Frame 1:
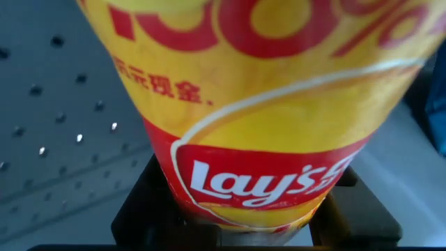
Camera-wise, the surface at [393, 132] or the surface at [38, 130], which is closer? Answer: The surface at [38, 130]
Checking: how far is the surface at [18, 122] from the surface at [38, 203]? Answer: 9.6 centimetres
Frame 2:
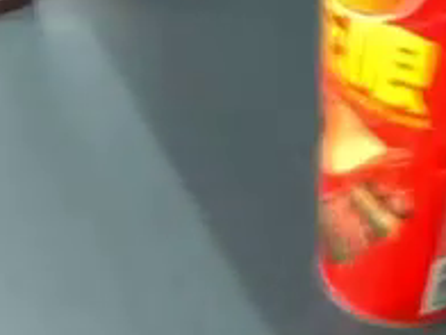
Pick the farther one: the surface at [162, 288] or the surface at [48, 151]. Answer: The surface at [48, 151]
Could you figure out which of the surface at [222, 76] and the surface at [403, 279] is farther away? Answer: The surface at [222, 76]
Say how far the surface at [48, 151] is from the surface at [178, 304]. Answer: 12.8 centimetres
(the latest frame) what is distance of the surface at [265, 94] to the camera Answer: 41.8 centimetres
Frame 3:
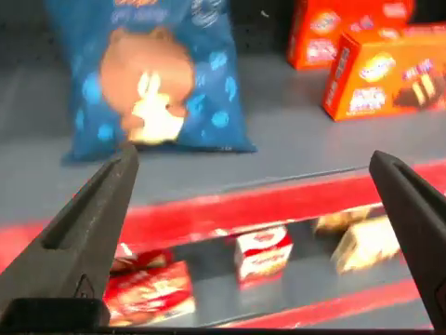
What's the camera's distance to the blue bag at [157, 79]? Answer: 30.4 centimetres
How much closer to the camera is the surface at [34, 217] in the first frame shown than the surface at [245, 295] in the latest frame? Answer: 43.4 centimetres
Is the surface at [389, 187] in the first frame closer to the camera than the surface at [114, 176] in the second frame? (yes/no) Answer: Yes
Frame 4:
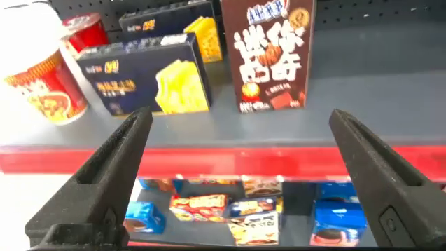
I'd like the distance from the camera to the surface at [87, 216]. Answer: 6.7 centimetres
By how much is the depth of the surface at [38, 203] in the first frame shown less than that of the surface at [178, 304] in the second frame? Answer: 12.3 centimetres
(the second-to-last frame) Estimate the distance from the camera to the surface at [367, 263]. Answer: 67.7 centimetres
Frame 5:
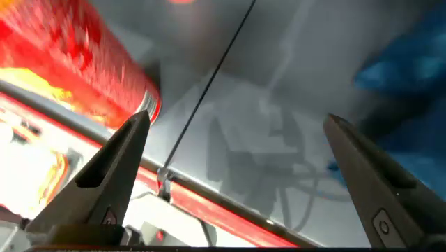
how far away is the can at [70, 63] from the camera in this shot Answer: 12.8 centimetres
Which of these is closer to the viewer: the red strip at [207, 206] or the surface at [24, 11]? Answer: The surface at [24, 11]
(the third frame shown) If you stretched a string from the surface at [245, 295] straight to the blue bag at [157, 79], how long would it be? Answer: 50.8 centimetres
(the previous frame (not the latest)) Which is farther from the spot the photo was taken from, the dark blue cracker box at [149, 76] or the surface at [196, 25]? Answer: The surface at [196, 25]
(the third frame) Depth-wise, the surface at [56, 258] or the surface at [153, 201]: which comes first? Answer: The surface at [56, 258]
